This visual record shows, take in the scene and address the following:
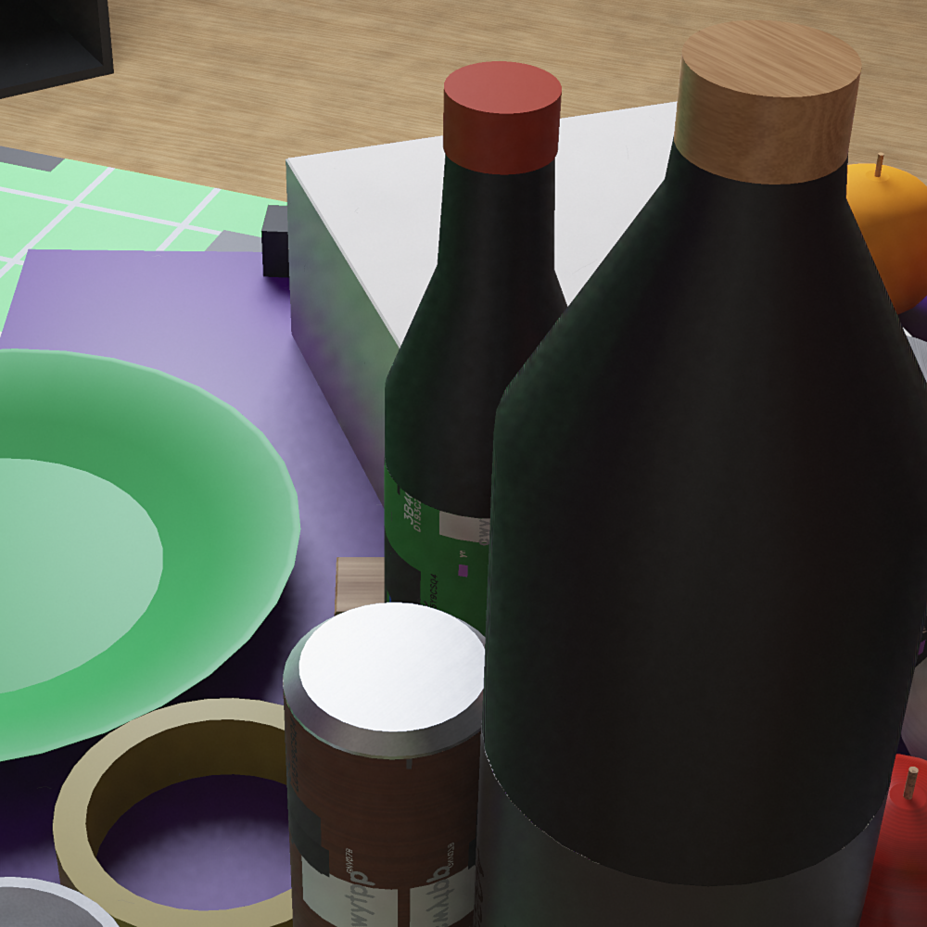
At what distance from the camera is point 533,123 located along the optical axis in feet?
1.610

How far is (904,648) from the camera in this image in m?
0.372

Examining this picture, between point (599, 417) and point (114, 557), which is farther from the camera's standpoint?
point (114, 557)

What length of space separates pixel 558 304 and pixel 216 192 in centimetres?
42.8

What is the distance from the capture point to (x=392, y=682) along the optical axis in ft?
1.517

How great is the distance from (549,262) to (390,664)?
0.398ft

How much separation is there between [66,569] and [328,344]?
0.463ft

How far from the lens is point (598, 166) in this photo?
77.7 cm

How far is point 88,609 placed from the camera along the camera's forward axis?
0.677 meters

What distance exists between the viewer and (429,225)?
0.736 metres

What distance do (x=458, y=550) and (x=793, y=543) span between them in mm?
220

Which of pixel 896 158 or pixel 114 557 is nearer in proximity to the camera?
pixel 114 557

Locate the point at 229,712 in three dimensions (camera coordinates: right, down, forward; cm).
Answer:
(-7.3, 7.7, 61.0)

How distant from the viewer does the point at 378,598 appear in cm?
64.7

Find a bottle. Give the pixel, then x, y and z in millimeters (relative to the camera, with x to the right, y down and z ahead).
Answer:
(709, 536), at (43, 13, 340)

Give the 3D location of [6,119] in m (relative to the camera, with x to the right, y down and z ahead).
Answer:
(-0.531, -0.400, 2.282)

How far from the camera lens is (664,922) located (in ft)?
1.295

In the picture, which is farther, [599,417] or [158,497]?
[158,497]
